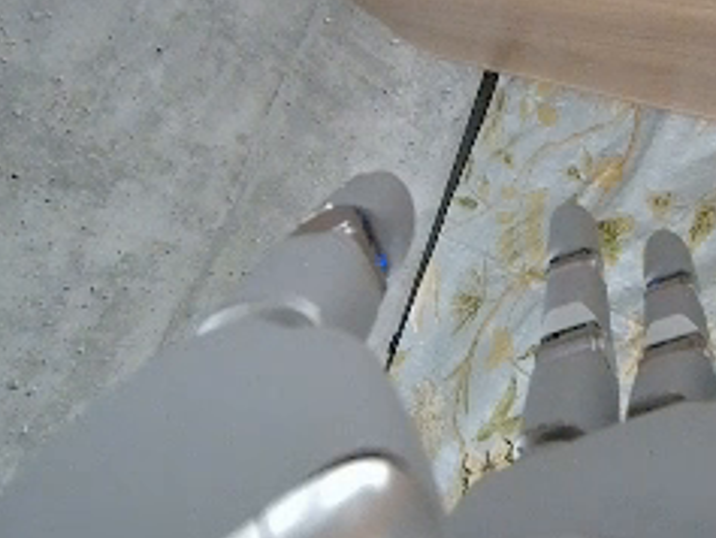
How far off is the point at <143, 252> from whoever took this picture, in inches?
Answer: Approx. 31.7 inches
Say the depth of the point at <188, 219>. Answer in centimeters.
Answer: Approx. 81.5 centimeters
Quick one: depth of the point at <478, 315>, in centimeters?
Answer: Approx. 71.9 centimeters
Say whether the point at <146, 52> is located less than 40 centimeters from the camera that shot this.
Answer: No
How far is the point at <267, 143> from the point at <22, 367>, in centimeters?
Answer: Approx. 30.9 centimeters
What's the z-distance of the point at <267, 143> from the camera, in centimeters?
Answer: Approx. 82.8 centimeters
